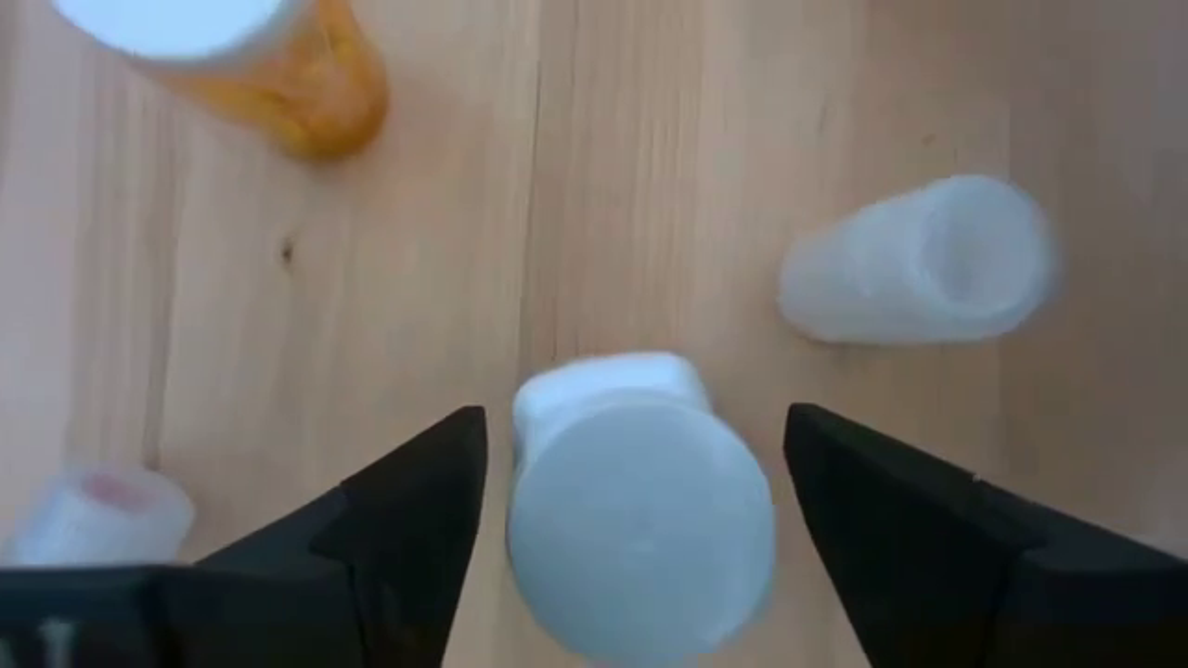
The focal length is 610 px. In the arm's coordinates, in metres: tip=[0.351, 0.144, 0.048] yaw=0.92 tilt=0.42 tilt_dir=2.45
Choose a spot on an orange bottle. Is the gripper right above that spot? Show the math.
Orange bottle: at (279, 67)
Where the gripper would land: (651, 436)
Error right in the image ≈ -0.071 m
Error up in the image ≈ 0.070 m
Image right, in the arm's axes = (cos(yaw), sin(yaw)) = (cos(0.92), sin(0.92)) = (0.606, 0.796)
Image up, in the arm's axes = (-sin(yaw), cos(yaw)) = (-0.796, 0.606)
Move = error right × image right + error up × image up = -0.071 × (0.606, 0.796) + 0.070 × (-0.796, 0.606) = (-0.099, -0.014) m
New position = tip + move = (0.351, 0.144) + (-0.099, -0.014) = (0.252, 0.130) m
Distance to move = √((-0.099)² + (-0.014)²) = 0.100 m
Lined up (within 0.02 m)? 0.100 ≥ 0.02, so no
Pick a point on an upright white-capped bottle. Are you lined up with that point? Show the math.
Upright white-capped bottle: at (639, 511)
Where the gripper would land: (651, 436)
Error right in the image ≈ -0.005 m
Error up in the image ≈ -0.007 m
Image right, in the arm's axes = (cos(yaw), sin(yaw)) = (cos(0.92), sin(0.92)) = (0.606, 0.796)
Image up, in the arm's axes = (-sin(yaw), cos(yaw)) = (-0.796, 0.606)
Move = error right × image right + error up × image up = -0.005 × (0.606, 0.796) + (-0.007) × (-0.796, 0.606) = (0.003, -0.008) m
New position = tip + move = (0.351, 0.144) + (0.003, -0.008) = (0.354, 0.136) m
Distance to move = √(0.003² + (-0.008)²) = 0.009 m
Lined up (within 0.02 m)? 0.009 < 0.02, so yes
